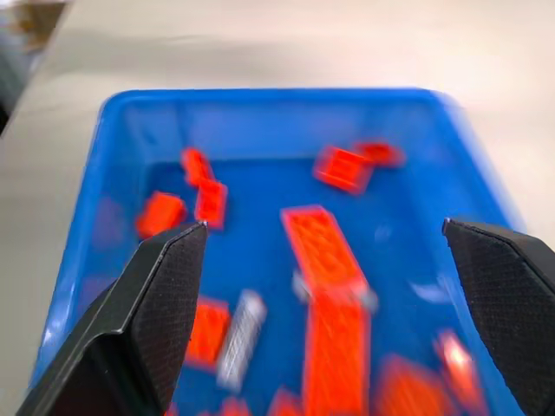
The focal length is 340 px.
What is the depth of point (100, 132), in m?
0.216
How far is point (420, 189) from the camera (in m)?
0.255
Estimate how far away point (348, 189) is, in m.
0.260
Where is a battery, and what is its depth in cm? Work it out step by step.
Position in the image: (239, 328)
Edges: (226, 335), (255, 346)
Apparent size = √((255 - 226)² + (346 - 335)²) = 31 px
True size ≈ 1.8 cm
Distance = focal length × true size / apparent size = 340 × 1.8 / 31 = 19.7 cm
